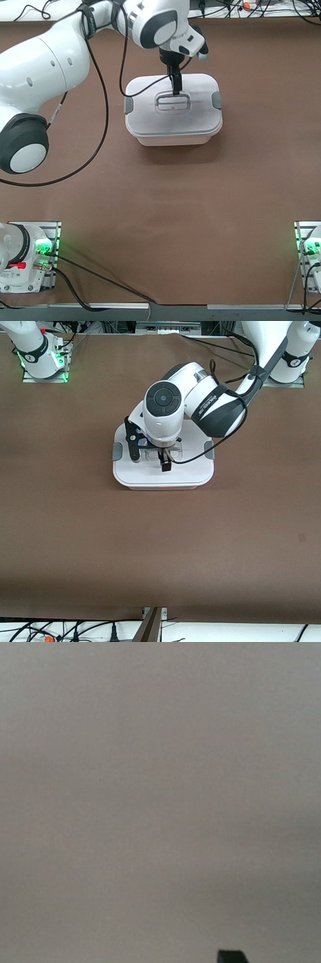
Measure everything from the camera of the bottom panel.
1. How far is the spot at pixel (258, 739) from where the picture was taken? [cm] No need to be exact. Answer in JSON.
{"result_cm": 58}
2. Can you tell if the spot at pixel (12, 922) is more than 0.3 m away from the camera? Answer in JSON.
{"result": true}
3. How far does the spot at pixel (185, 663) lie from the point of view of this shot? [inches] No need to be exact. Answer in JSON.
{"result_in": 22}
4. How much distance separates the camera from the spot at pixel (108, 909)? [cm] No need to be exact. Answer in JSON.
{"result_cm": 61}
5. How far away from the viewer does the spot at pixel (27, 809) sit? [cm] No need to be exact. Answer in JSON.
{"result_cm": 57}
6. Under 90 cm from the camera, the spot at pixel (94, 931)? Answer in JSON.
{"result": true}
